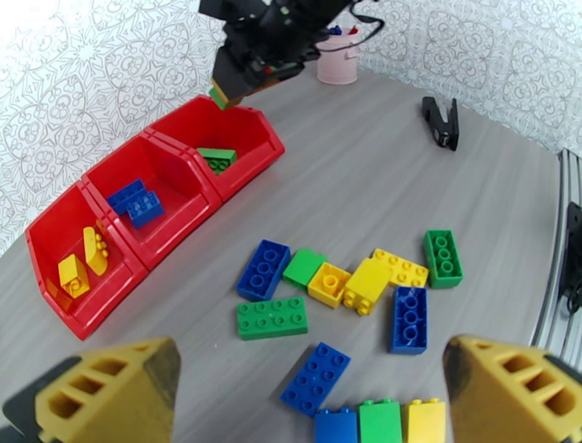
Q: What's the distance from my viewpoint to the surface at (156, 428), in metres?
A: Approximately 0.067 metres.
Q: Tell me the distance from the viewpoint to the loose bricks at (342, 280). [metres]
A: Approximately 0.295 metres.
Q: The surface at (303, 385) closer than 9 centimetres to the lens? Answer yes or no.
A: No.
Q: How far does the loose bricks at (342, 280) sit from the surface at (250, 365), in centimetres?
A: Approximately 12.3 centimetres.
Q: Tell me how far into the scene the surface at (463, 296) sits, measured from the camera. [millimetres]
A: Approximately 285 millimetres.
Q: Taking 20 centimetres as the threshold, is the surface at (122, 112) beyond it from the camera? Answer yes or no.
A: Yes.
